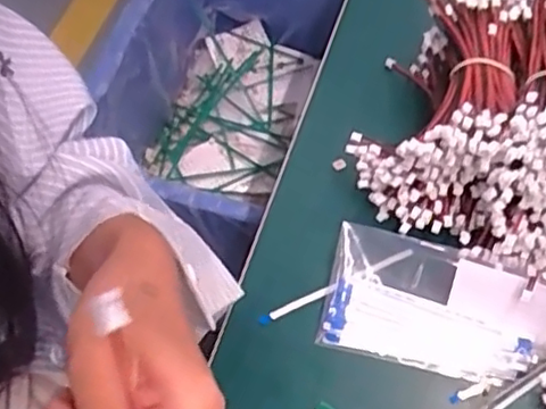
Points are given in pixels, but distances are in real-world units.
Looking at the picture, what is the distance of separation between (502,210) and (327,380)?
0.15 meters

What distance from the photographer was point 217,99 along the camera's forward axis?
92.1 cm

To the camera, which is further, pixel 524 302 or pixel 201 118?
pixel 201 118

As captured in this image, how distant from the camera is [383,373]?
0.42 metres

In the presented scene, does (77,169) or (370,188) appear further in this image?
(370,188)

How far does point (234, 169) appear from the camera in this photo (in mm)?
851

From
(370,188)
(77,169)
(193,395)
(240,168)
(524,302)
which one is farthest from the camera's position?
(240,168)

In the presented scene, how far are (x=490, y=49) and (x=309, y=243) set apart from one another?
0.18 meters

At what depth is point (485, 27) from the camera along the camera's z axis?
45.6cm

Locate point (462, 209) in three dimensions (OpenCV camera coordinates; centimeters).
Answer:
(12.2, 0.3, 44.1)

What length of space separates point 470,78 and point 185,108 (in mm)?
530

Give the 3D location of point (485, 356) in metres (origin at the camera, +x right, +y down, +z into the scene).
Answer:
(0.129, 0.092, 0.413)

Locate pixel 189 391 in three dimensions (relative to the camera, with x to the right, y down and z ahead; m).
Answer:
(-0.028, 0.063, 0.230)

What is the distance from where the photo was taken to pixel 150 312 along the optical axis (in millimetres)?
253

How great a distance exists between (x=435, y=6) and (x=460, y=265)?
184mm

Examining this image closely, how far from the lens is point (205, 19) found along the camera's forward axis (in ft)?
3.02

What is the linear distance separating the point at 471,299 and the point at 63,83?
271 millimetres

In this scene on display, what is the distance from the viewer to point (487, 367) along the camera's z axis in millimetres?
410

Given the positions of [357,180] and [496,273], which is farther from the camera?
[357,180]

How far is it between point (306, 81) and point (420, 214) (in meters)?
0.52

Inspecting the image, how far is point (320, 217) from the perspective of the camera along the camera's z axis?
1.577 feet

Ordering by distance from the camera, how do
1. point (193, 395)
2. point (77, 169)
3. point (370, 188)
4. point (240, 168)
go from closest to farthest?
1. point (193, 395)
2. point (77, 169)
3. point (370, 188)
4. point (240, 168)

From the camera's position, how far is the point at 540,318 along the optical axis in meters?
0.40
